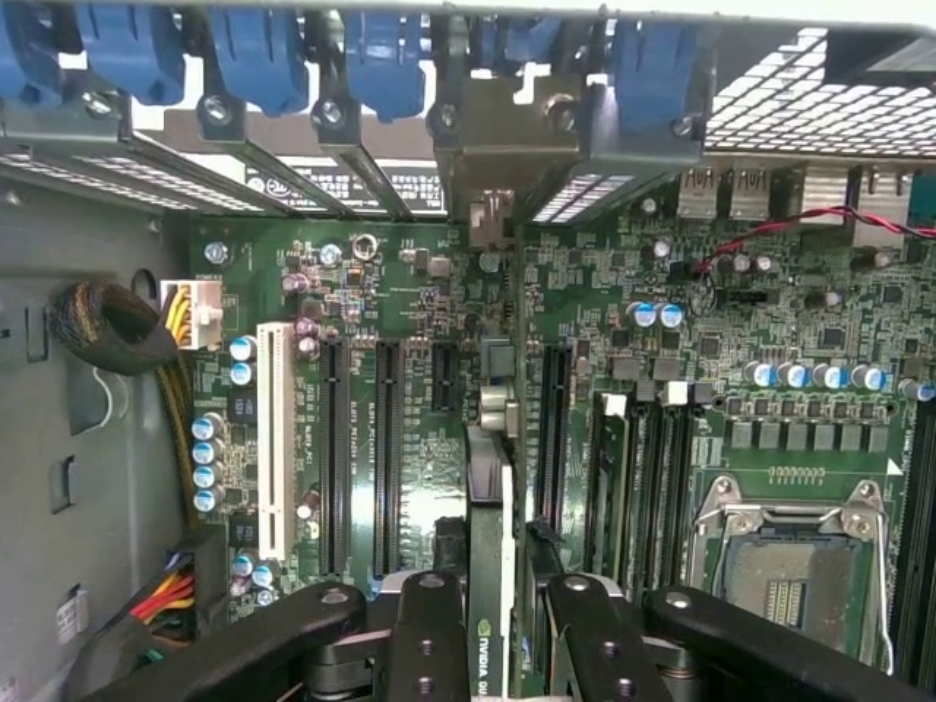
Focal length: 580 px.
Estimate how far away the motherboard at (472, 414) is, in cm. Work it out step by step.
Real size ≈ 27.3 cm
Endpoints: (196, 393), (911, 448)
Size in the image = √((911 − 196)² + (448 − 393)²) = 717 px
Depth = focal length × real size / size in the image = 580 × 27.3 / 717 = 22.1 cm
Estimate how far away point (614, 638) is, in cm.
8.5
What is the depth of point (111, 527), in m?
0.18
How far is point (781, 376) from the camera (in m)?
0.21
